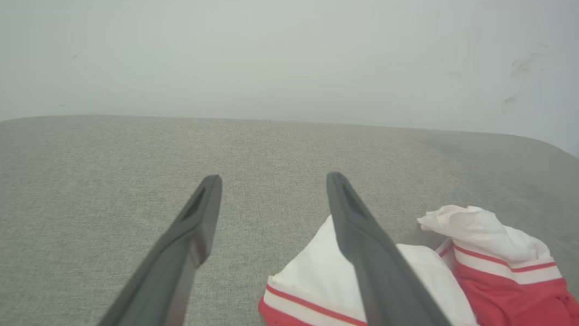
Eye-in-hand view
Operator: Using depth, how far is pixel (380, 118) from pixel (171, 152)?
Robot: Best guess: 53.9 centimeters.
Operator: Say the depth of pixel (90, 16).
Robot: It's about 48.6 centimeters away.
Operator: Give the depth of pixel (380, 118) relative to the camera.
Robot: 69.9 centimeters from the camera.
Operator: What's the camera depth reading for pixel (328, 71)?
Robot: Approximately 61.0 centimeters.
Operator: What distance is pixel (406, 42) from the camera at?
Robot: Somewhere near 59.4 centimeters.
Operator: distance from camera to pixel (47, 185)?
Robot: I'd estimate 27.6 centimeters.
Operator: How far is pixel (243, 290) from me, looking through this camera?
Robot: Estimated at 21.1 centimeters.
